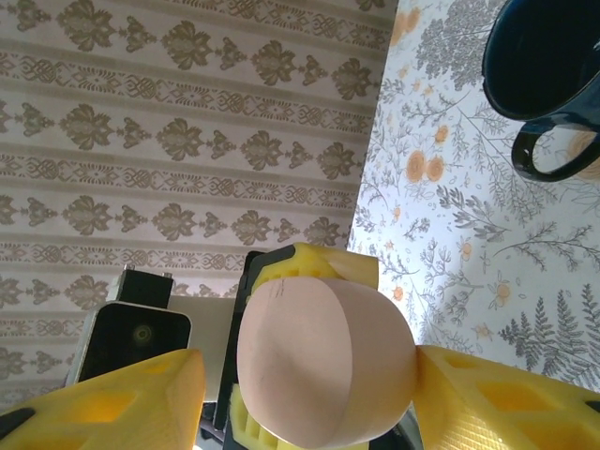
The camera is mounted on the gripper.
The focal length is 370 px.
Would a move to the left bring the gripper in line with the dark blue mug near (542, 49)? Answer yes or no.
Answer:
No.
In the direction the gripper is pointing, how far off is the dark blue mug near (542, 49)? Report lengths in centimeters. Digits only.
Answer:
19.4
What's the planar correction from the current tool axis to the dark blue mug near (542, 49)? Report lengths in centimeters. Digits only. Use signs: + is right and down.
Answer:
[15.8, -7.6]
